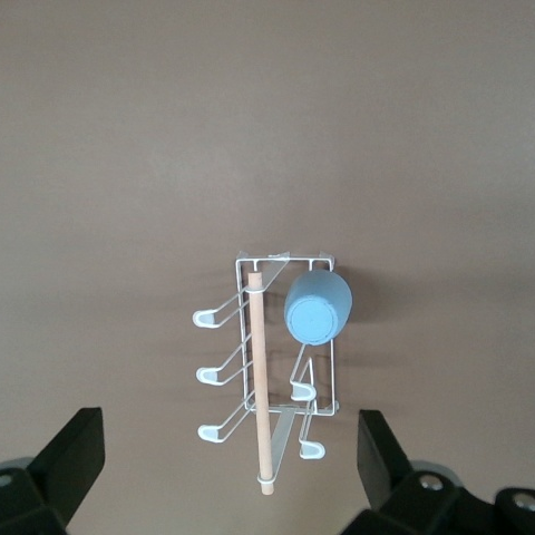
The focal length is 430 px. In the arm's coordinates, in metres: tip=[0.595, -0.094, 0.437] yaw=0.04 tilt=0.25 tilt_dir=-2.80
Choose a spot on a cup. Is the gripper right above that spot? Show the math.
Cup: at (318, 308)
Going straight down, the gripper lands at: (318, 282)
Gap right in the image ≈ 0.005 m
Gap up in the image ≈ -0.018 m
Image right, in the arm's axes = (cos(yaw), sin(yaw)) = (cos(0.04), sin(0.04)) = (0.999, 0.040)
Image up, in the arm's axes = (-sin(yaw), cos(yaw)) = (-0.040, 0.999)
Move = gap right × image right + gap up × image up = 0.005 × (0.999, 0.040) + (-0.018) × (-0.040, 0.999) = (0.006, -0.018) m
Target = tip + move = (0.595, -0.094) + (0.006, -0.018) = (0.601, -0.112) m
Length of the move = √(0.006² + (-0.018)²) = 0.019 m
Lined up (within 0.02 m)? 0.019 < 0.02, so yes
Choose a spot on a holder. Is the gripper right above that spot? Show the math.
Holder: at (259, 379)
Going straight down, the gripper lands at: (318, 282)
Gap right in the image ≈ -0.054 m
Gap up in the image ≈ -0.094 m
Image right, in the arm's axes = (cos(yaw), sin(yaw)) = (cos(0.04), sin(0.04)) = (0.999, 0.040)
Image up, in the arm's axes = (-sin(yaw), cos(yaw)) = (-0.040, 0.999)
Move = gap right × image right + gap up × image up = -0.054 × (0.999, 0.040) + (-0.094) × (-0.040, 0.999) = (-0.050, -0.096) m
Target = tip + move = (0.595, -0.094) + (-0.050, -0.096) = (0.545, -0.190) m
Length of the move = √((-0.050)² + (-0.096)²) = 0.108 m
Lined up (within 0.02 m)? 0.108 ≥ 0.02, so no
